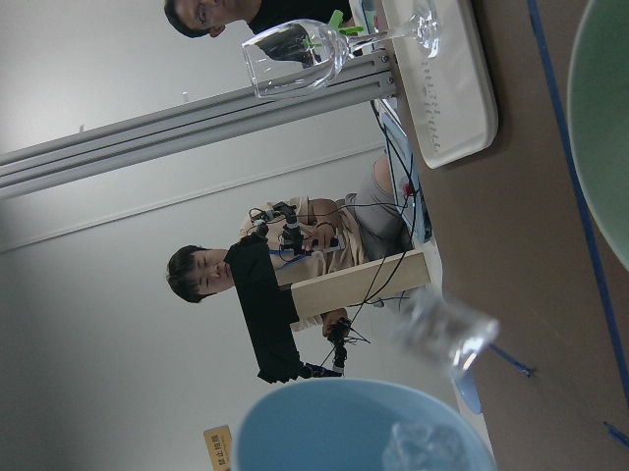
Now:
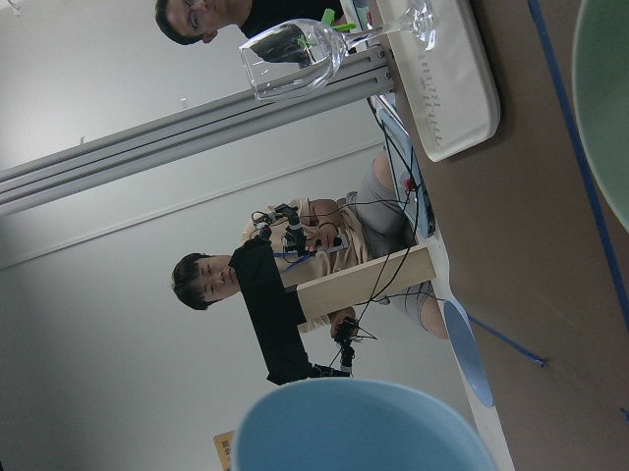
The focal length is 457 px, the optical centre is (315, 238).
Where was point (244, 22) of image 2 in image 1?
[252, 18]
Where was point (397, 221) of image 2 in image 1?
[394, 225]
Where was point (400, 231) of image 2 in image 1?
[397, 235]
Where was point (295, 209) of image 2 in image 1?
[293, 208]
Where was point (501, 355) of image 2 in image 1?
[489, 364]
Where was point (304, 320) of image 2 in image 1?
[296, 319]
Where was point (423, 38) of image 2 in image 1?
[426, 45]
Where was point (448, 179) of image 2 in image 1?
[445, 186]
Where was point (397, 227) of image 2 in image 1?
[394, 230]
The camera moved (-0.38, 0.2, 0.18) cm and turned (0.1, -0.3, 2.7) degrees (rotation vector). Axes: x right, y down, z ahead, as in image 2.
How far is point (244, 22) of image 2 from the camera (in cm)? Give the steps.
Match in image 1: (252, 18)
Lens distortion: small
With the camera's turn undone = (252, 18) rotated by (-0.1, 0.3, -2.7) degrees = (244, 22)
Parallax in x = 244 - 244 = 0 px, too small to triangulate
Depth by eye ≈ 163.3 cm
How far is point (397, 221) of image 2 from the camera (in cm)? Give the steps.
Match in image 1: (394, 225)
Lens distortion: small
With the camera's turn undone = (394, 225) rotated by (-0.1, 0.3, -2.7) degrees = (396, 222)
Parallax in x = 396 - 397 = -1 px, too small to triangulate
Depth by eye ≈ 157.1 cm
